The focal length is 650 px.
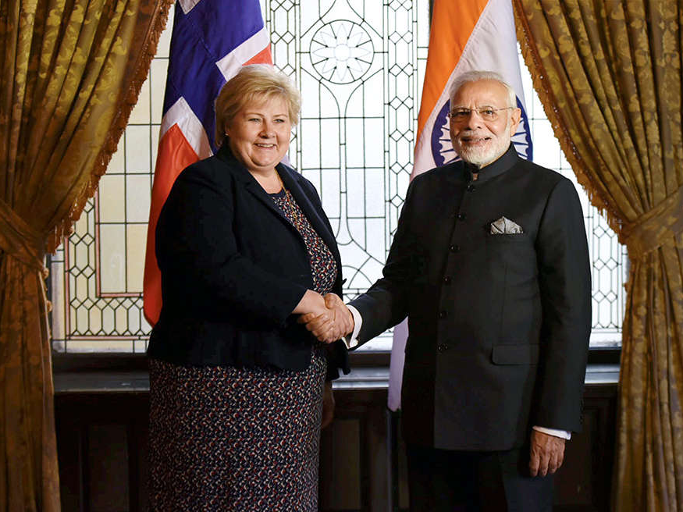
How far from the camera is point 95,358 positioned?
116 inches

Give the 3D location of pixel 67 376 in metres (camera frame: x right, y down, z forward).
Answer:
(-1.22, 0.54, 2.90)

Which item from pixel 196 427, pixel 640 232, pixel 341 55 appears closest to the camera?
pixel 196 427

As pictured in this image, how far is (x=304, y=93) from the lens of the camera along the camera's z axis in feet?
9.73

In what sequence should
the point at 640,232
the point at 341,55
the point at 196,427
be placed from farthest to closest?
the point at 341,55
the point at 640,232
the point at 196,427

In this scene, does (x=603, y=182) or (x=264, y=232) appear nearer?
(x=264, y=232)

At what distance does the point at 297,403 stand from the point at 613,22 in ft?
6.28

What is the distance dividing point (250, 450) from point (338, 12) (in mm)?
2032

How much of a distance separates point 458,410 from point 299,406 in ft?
1.47

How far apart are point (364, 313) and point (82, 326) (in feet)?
5.17

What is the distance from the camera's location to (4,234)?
8.17 feet

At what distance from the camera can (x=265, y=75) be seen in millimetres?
1903

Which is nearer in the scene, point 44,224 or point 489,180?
point 489,180

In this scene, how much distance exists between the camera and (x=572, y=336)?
1717 mm

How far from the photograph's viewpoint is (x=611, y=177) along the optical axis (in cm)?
249

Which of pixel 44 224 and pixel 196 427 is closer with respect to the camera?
pixel 196 427

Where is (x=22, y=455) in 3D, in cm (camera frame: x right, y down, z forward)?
(-122, 76, 249)

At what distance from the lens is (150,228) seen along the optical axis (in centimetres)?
258

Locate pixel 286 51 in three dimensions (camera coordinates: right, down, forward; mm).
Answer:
(-252, -934, 2960)

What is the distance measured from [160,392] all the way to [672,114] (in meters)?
2.15

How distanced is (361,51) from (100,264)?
1.53 metres

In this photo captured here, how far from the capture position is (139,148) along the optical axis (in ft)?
9.72

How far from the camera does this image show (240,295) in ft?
5.66
